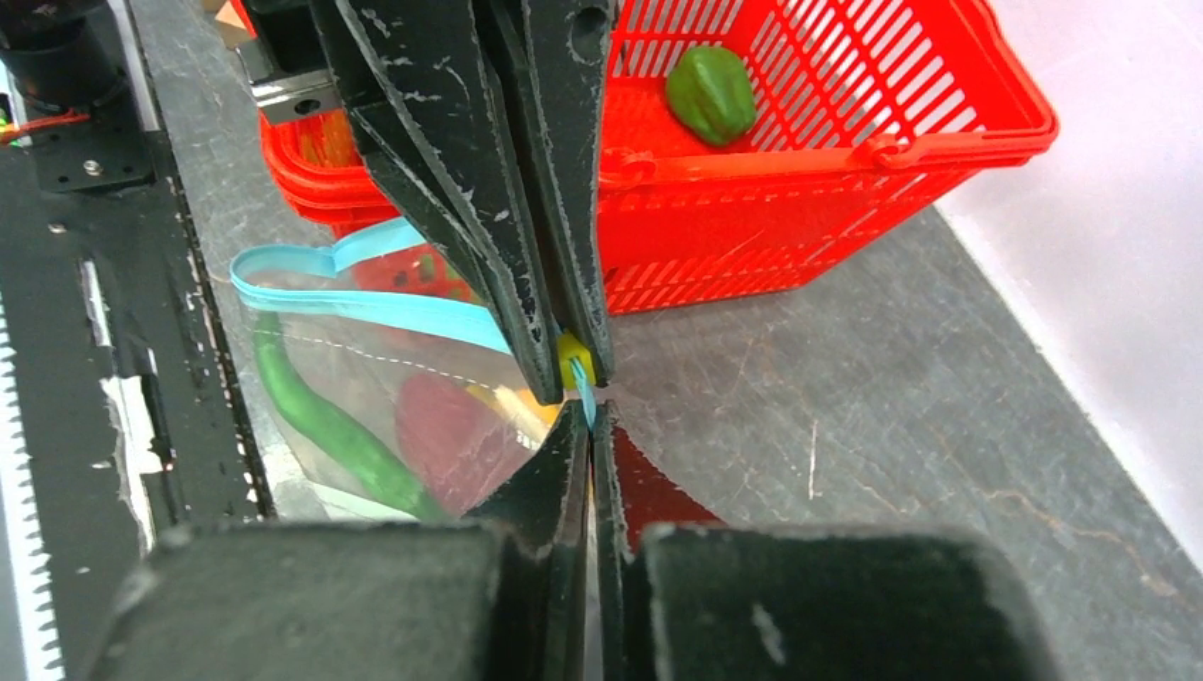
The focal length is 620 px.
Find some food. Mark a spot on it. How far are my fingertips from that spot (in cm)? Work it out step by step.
Where the fingertips would meet: pixel (591, 412), depth: about 15.0 cm
Food: pixel (712, 100), depth: about 57.2 cm
Ahead = object depth - fingertip depth = 57.2 - 15.0 = 42.2 cm
Right of the fingertips: about 10.9 cm
Down from the fingertips: about -24.4 cm
Straight-line distance = sqrt(ahead^2 + right^2 + down^2) = sqrt(42.2^2 + 10.9^2 + (-24.4)^2) = 50.0 cm
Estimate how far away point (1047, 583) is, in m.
0.52
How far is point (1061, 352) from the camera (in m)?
0.62
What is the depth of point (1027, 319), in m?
0.64
